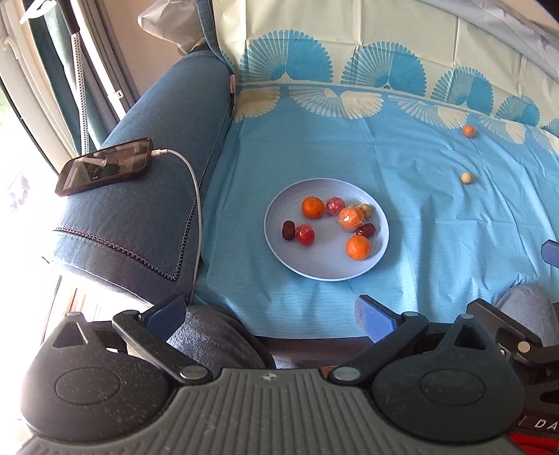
is pixel (476, 132) closer than 100 centimeters to the camera
A) Yes
B) No
A

Pixel (229, 111) and pixel (130, 336): which of them is farther from the lens?
A) pixel (229, 111)
B) pixel (130, 336)
A

Give me the range from the camera to pixel (82, 165).
A) 8 centimeters
B) 31 centimeters
C) 4 centimeters
D) 15 centimeters
B

Which one is more in the foreground, pixel (338, 120) or pixel (380, 348)?
A) pixel (338, 120)
B) pixel (380, 348)
B

Range to pixel (160, 141)?
A) 56 centimeters
B) 37 centimeters
C) 24 centimeters
D) 15 centimeters
B

